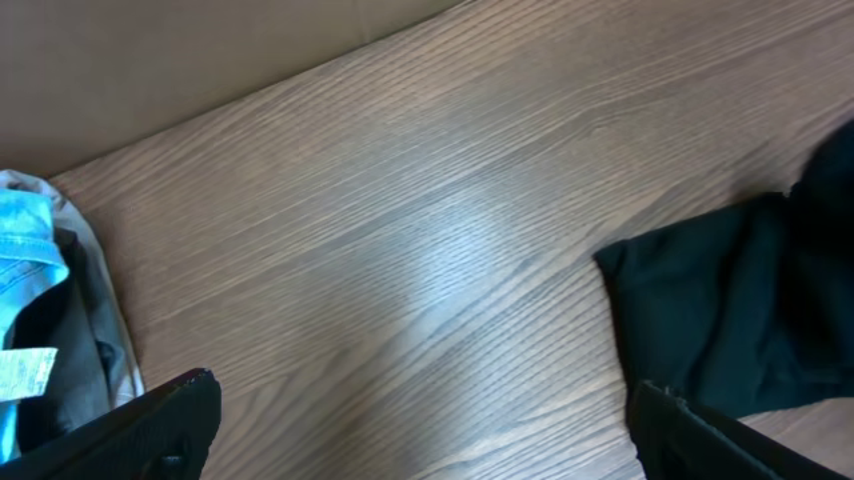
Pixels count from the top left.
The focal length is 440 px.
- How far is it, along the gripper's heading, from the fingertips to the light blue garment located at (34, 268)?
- Approx. 15.5 centimeters.
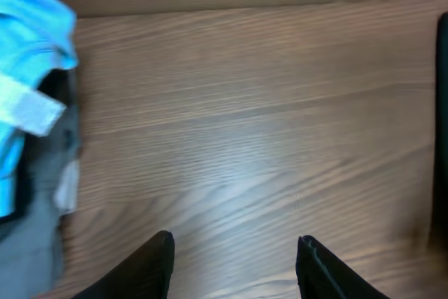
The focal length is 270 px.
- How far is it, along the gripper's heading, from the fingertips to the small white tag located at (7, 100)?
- Approx. 9.8 centimeters.
